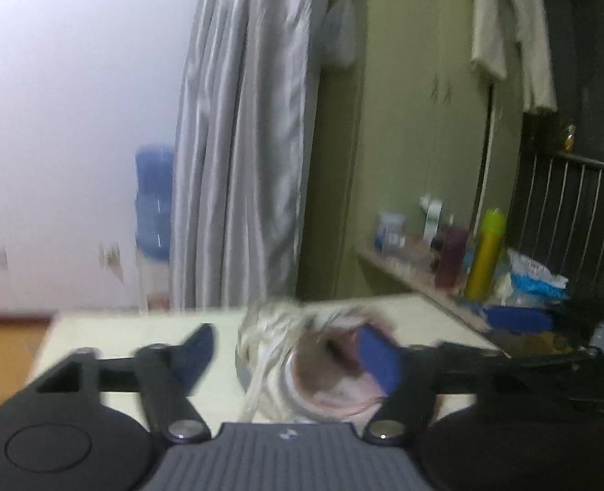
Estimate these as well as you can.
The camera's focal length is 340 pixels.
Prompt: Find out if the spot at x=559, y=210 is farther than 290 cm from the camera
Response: no

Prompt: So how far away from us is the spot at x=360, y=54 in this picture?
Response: Looks like 98.5 cm.

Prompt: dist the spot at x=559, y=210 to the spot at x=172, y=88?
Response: Around 207.3 cm.

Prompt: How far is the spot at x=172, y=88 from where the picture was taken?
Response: About 108.4 cm from the camera.

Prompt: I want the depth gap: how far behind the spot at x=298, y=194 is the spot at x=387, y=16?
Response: Around 14.1 cm, I think.

